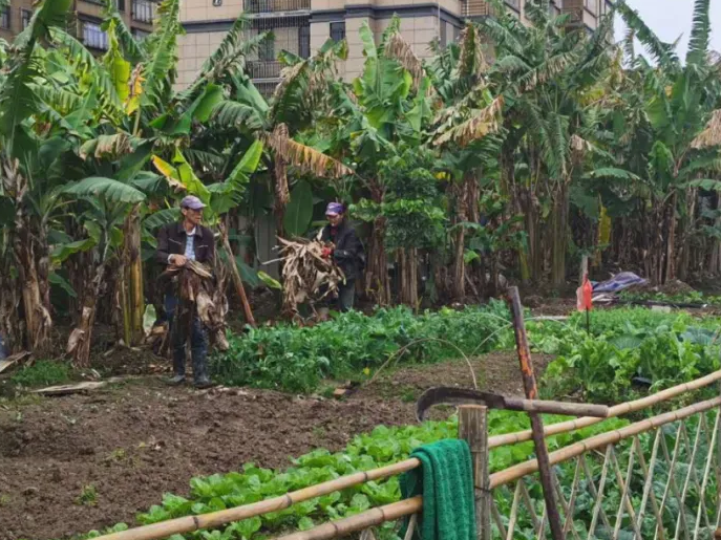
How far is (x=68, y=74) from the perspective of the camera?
1319 centimetres

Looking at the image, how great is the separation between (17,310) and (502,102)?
8.91 meters

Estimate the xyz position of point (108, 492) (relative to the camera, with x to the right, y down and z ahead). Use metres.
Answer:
(-1.51, 1.34, 6.55)

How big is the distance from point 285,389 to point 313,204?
6.44 m

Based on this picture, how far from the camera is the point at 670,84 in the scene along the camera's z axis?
73.1 ft

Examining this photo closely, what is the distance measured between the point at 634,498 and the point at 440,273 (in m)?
12.3

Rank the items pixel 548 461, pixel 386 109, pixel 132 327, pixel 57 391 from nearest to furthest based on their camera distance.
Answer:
pixel 548 461, pixel 57 391, pixel 132 327, pixel 386 109

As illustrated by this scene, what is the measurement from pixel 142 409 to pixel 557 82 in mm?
12873

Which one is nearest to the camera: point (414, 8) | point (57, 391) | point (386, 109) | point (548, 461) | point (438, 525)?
point (438, 525)

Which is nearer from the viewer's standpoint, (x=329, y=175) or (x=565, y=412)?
(x=565, y=412)

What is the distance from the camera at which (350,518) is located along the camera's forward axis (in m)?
3.07

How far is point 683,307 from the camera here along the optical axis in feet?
59.9

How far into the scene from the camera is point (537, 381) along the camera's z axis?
32.7 feet

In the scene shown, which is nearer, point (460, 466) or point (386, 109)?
point (460, 466)

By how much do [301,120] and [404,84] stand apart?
210 cm

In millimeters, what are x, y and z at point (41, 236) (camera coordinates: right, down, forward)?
(-3523, -371, 12073)

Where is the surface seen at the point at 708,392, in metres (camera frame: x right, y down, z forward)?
(2.80, 0.99, 8.56)

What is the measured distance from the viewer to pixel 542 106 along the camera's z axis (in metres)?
20.1

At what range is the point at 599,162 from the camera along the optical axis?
866 inches

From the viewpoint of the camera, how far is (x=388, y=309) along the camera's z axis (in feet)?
49.4

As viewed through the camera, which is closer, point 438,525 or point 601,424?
point 438,525

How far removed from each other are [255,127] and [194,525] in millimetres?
12040

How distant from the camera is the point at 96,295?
12.5 m
